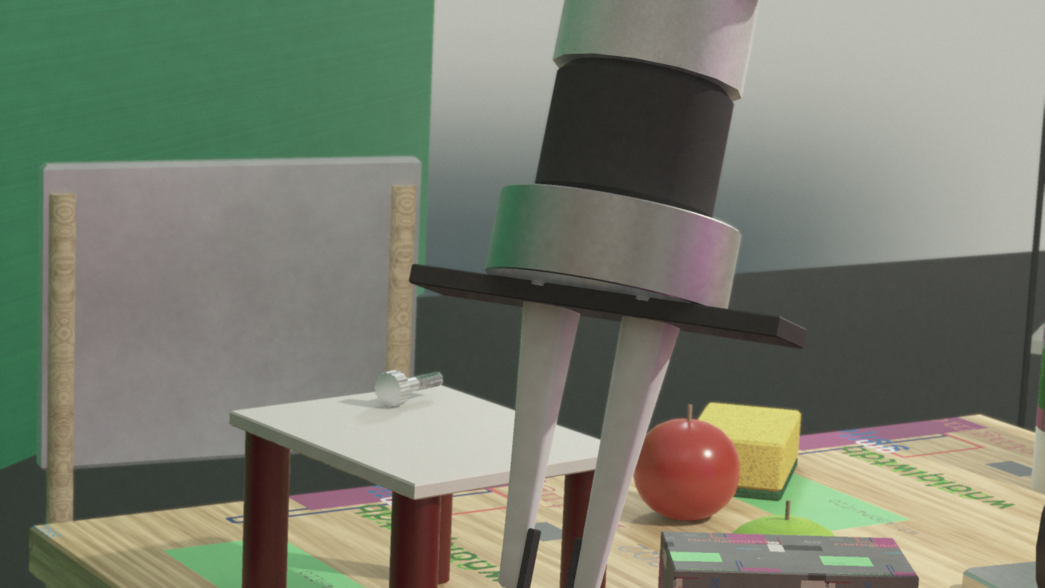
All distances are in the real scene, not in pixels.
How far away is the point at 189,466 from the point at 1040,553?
3.654m

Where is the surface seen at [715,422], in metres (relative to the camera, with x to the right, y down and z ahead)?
(0.125, 0.083, 1.663)

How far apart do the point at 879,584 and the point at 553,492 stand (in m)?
0.429

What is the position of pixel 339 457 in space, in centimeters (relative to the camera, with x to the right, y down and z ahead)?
(-9.1, 8.1, 127.1)

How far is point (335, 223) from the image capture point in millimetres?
2791

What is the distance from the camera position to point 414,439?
1306mm

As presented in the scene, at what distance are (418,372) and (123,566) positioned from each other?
13.638 ft

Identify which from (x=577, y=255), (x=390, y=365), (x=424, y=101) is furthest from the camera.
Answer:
(x=424, y=101)

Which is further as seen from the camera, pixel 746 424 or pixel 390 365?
pixel 390 365

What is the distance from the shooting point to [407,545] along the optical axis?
4.063 ft

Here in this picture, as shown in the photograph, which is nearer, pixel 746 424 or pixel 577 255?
pixel 577 255

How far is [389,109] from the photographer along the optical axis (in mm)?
6144

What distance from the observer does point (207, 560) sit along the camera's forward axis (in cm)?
144.8

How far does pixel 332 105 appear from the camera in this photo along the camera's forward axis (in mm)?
5840

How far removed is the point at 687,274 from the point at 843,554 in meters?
0.555

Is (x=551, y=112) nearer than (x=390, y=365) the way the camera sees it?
Yes

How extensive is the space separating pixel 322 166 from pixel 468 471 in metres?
1.549

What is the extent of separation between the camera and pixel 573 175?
0.732 metres

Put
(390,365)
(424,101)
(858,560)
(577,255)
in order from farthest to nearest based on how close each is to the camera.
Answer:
1. (424,101)
2. (390,365)
3. (858,560)
4. (577,255)

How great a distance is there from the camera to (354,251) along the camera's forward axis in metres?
2.806

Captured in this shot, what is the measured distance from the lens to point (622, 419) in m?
0.734

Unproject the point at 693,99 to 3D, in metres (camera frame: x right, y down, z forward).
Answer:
(0.049, -0.056, 0.732)

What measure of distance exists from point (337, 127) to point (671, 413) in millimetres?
1115
